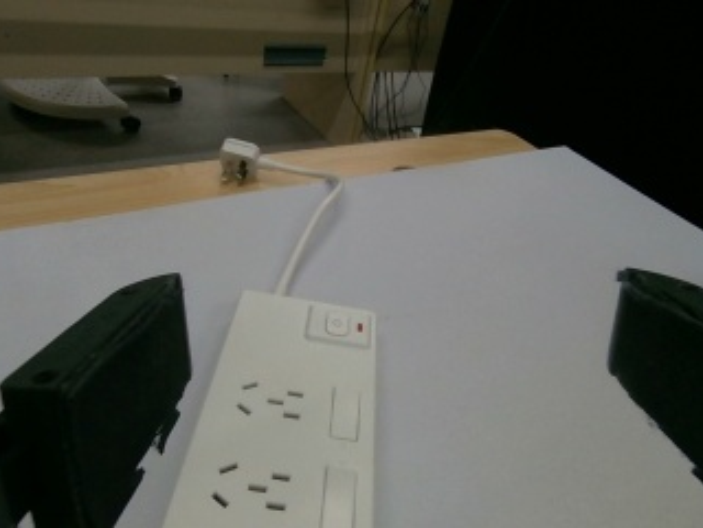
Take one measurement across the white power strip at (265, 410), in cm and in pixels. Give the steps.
Physical size: about 8.3 cm
Opposite edges: (205, 409), (374, 412)
Apparent size = sqrt((374 - 205)^2 + (412 - 409)^2) = 169 px
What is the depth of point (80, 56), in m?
1.251
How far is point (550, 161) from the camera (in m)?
0.605
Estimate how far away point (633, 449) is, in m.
0.281
